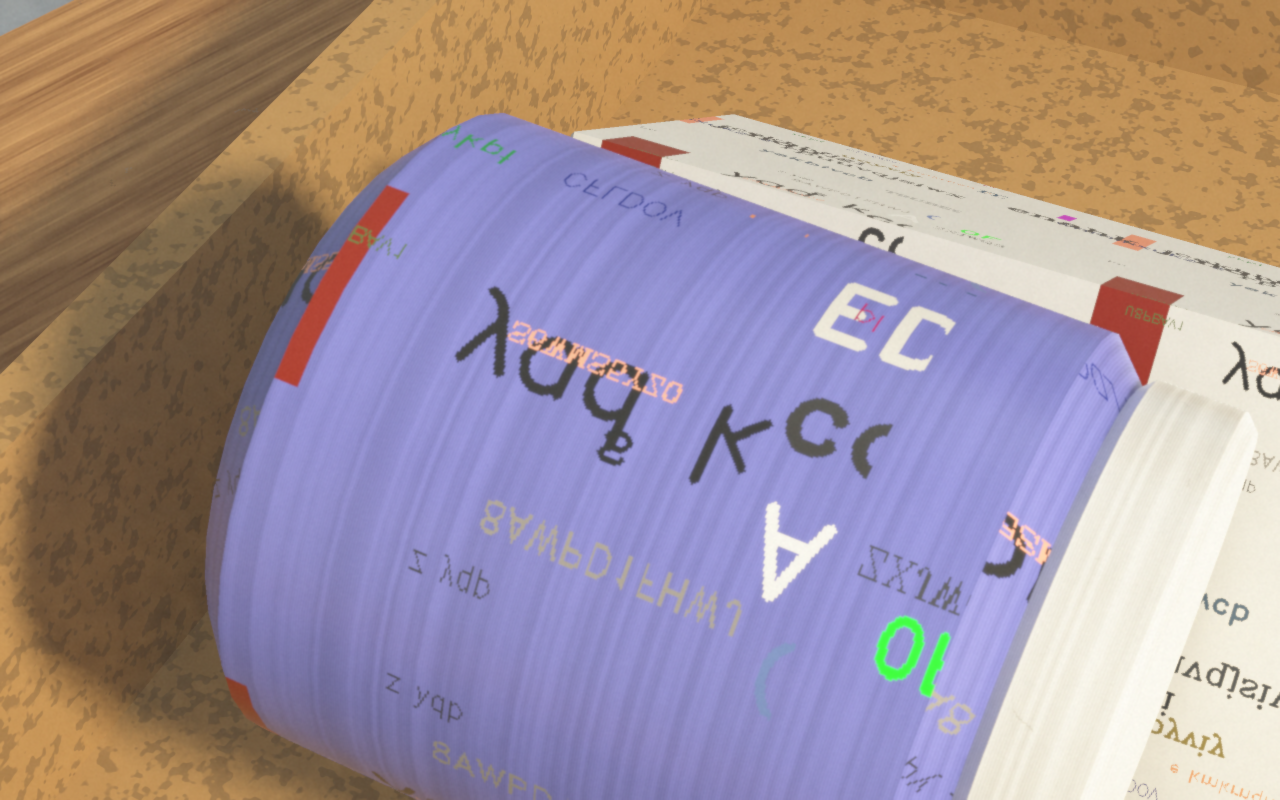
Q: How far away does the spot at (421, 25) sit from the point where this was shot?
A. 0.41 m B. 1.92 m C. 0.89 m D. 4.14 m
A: A.
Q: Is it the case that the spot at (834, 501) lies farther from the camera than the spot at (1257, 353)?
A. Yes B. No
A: B.
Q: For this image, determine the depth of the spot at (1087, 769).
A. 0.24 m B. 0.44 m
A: A.
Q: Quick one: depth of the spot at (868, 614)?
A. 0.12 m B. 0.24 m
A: B.
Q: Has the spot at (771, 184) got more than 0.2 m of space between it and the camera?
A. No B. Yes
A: B.
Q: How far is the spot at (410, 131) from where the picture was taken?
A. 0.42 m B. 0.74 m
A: A.
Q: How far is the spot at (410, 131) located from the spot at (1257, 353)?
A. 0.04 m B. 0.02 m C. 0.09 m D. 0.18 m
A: D.
